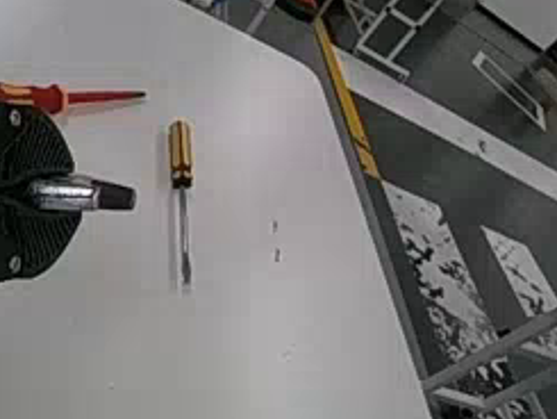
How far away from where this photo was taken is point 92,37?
1.676 feet

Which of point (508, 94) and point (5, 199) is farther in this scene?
point (508, 94)

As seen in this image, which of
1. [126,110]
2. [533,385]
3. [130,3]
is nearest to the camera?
[126,110]

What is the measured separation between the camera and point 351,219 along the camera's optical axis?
22.57 inches

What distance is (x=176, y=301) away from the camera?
1.181ft

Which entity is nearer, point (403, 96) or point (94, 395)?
point (94, 395)

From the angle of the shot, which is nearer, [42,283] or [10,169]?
[10,169]

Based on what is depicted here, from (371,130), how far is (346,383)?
8.073 feet

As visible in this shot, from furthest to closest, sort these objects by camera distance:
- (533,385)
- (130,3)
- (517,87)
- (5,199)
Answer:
1. (517,87)
2. (533,385)
3. (130,3)
4. (5,199)

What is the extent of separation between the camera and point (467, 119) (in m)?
3.982

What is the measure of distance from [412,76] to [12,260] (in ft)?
13.343

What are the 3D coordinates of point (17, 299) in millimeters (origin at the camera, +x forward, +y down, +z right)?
(289, 55, -160)

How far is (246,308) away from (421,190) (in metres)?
2.367

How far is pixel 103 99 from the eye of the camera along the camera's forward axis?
1.450ft

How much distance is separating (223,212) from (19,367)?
0.744ft

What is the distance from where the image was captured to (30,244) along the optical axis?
17.6 centimetres

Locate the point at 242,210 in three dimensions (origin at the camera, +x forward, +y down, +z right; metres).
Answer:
(0.471, 0.001, -0.036)

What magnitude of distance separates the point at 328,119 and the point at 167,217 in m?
0.374

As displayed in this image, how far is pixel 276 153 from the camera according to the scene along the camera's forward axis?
1.877 ft

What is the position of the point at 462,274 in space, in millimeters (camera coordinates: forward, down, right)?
(2277, 283, 804)

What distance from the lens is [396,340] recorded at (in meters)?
0.480

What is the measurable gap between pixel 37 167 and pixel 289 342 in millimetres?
273

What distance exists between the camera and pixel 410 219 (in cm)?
234.0
